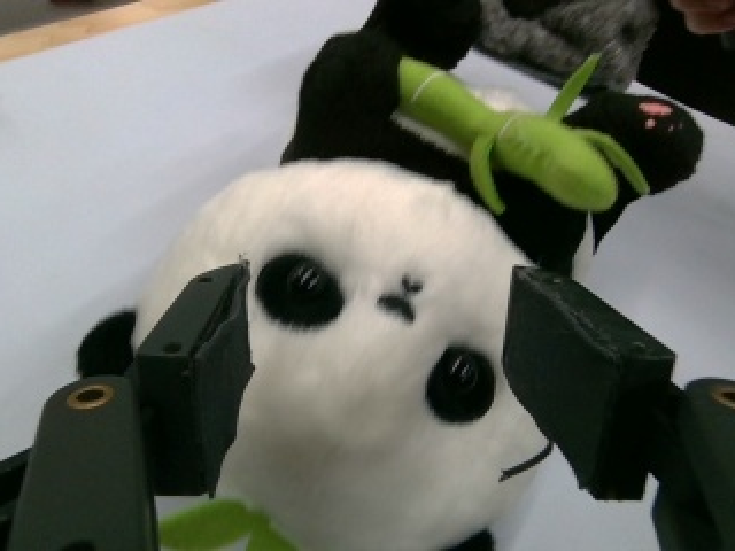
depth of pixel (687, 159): 20.4 centimetres
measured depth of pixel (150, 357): 6.6 centimetres
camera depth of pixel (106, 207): 25.6 centimetres
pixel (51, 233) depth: 23.7 centimetres
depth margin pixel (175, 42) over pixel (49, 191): 12.0 centimetres
